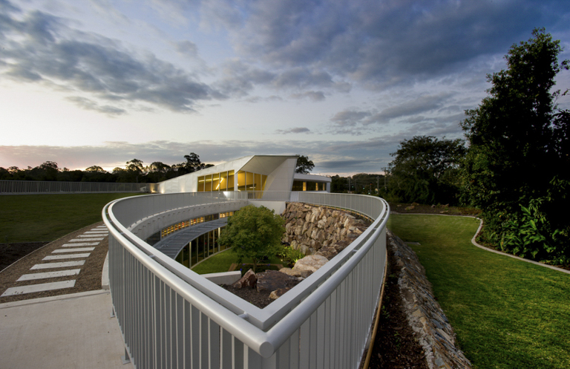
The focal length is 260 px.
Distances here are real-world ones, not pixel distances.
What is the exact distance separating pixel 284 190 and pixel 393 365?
98.6 ft

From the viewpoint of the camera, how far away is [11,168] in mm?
61906

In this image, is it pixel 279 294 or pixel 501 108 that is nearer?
pixel 279 294

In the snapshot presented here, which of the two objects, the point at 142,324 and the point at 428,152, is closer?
the point at 142,324

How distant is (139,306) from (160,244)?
45.1ft

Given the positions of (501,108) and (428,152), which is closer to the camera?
(501,108)

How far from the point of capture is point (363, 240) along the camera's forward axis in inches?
124

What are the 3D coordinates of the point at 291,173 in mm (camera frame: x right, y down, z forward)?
(787, -1389, 33062)

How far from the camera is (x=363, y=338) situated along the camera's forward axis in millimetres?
2908

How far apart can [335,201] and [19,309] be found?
56.9ft

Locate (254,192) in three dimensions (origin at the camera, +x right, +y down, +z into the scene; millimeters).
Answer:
(-3514, 932, 30234)

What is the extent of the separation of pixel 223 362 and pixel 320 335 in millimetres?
612

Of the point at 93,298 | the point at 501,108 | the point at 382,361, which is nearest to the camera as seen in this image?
the point at 382,361

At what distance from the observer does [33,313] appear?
4727mm

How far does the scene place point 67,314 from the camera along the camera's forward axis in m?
4.76

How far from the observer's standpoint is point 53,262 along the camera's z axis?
805cm

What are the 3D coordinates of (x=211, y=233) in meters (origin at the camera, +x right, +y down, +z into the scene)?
(-6.68, 4.43, 23.97)

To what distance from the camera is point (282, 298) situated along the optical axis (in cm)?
128

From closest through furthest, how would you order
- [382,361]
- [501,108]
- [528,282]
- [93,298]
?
1. [382,361]
2. [93,298]
3. [528,282]
4. [501,108]

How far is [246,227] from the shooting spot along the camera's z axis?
21.0 meters

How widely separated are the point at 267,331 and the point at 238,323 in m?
0.12

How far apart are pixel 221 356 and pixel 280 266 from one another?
73.4 ft

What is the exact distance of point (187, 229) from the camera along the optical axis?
725 inches
